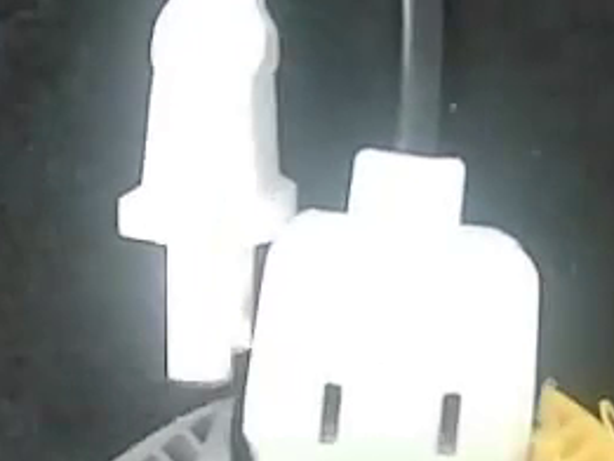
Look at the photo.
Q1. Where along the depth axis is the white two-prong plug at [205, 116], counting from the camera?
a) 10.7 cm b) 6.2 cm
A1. a

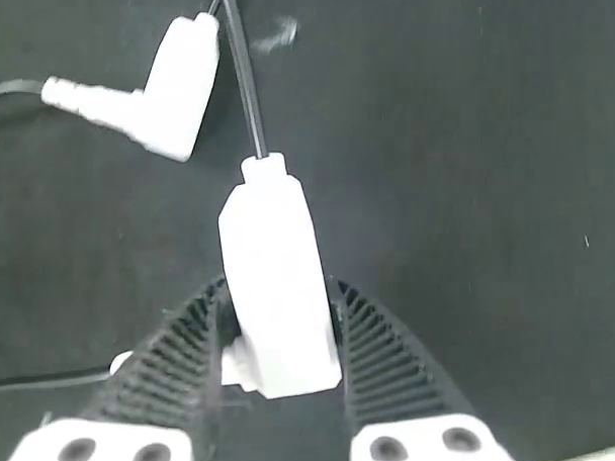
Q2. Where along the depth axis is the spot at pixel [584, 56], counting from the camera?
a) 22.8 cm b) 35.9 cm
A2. a

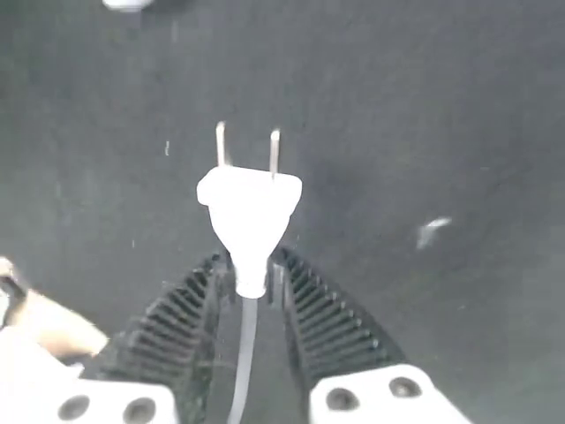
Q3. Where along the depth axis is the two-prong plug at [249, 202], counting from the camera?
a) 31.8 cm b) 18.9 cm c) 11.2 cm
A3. c

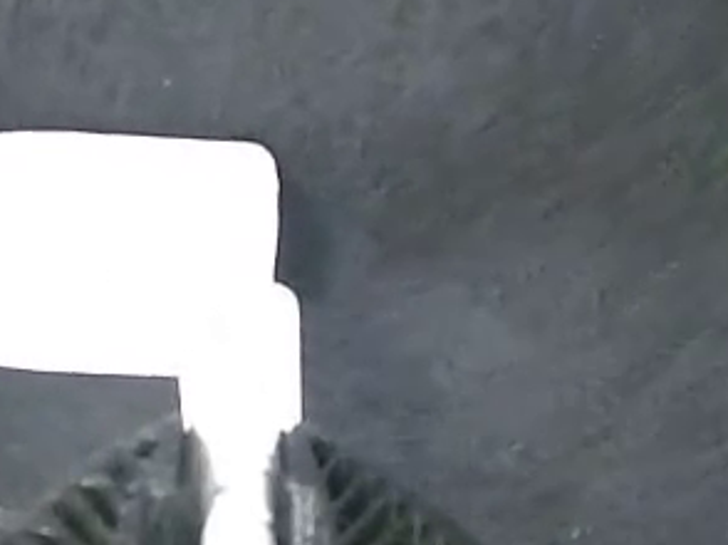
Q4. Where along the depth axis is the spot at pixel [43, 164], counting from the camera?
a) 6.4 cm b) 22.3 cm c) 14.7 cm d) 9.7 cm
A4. c

